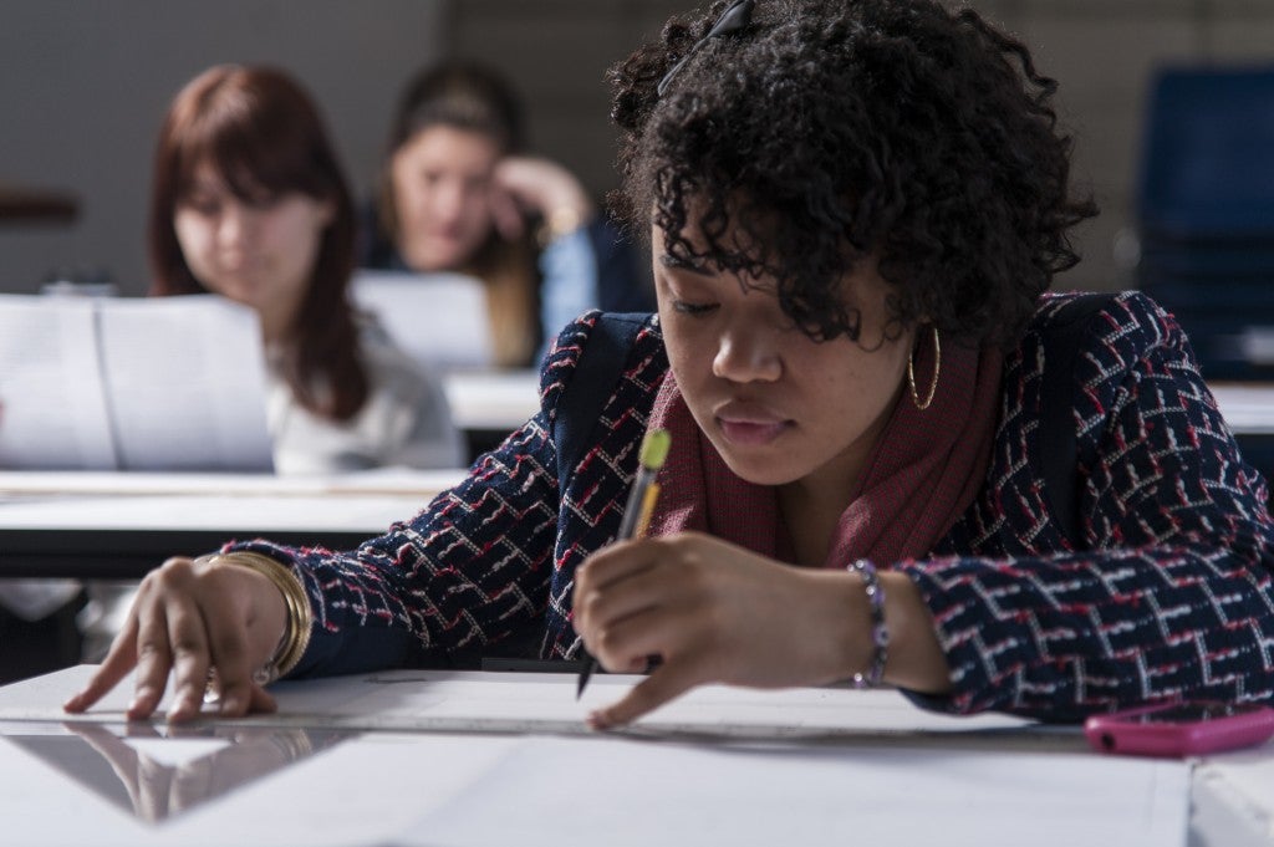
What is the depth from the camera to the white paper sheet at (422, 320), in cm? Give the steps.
Opposite edges: (353, 299), (485, 299)
True size across the view ≈ 26.2 cm
Size in the image = 485 - 353 = 132 px
Focal length ≈ 2610 px
Depth = focal length × true size / size in the image = 2610 × 26.2 / 132 = 518.0 cm
